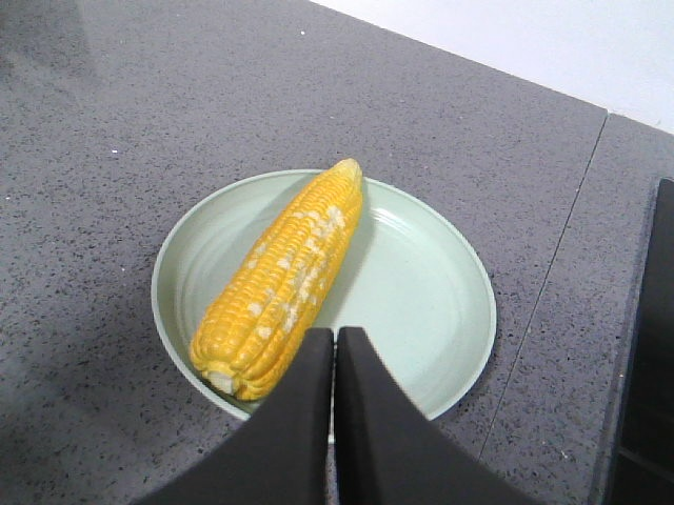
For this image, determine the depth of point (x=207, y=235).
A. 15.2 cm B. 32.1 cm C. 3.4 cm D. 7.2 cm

B

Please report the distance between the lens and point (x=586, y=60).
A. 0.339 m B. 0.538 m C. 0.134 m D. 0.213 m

B

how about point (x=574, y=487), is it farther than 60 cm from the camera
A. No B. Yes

A

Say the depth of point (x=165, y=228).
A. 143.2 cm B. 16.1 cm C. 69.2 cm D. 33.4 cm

D

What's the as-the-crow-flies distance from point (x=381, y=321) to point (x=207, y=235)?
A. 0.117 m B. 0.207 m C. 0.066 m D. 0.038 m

A

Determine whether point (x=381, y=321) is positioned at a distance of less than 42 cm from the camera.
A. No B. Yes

B

